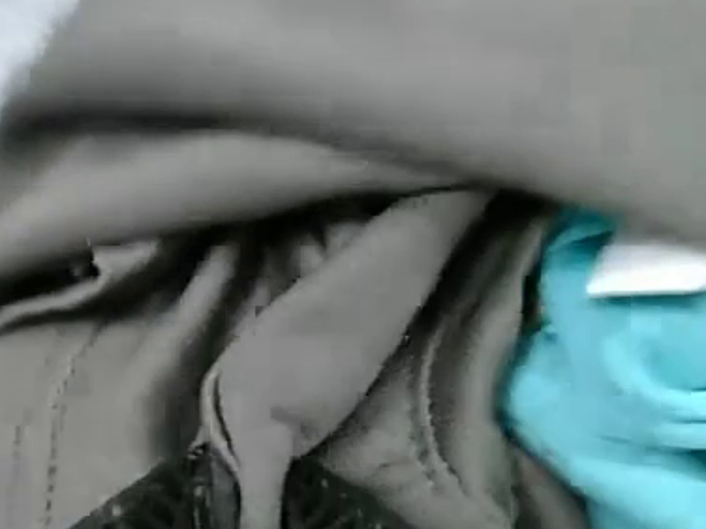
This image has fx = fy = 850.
Q: What's the camera depth reading for pixel <169, 486>? No need to be exact. Answer in a sentence.
A: From the viewpoint of this photo, pixel <169, 486> is 11 cm away.
Q: Pixel <233, 233> closer than 21 cm to the lens?
A: Yes.
Q: What's the distance from my viewpoint to pixel <357, 162>? No need to be exact. Answer in a sentence.
A: In camera coordinates, pixel <357, 162> has a depth of 13 cm.
